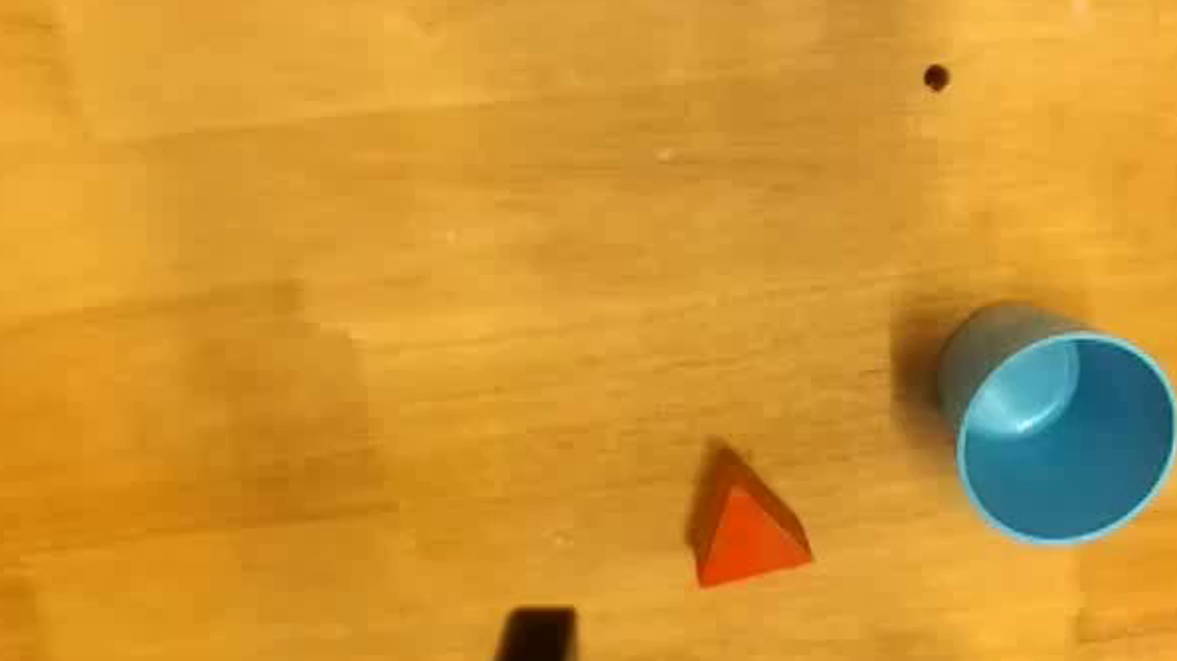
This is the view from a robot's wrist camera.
Do you know how wide the cup is?
=> 3.4 inches
How far does the cup lie from the point of view of this shot?
=> 23.0 inches
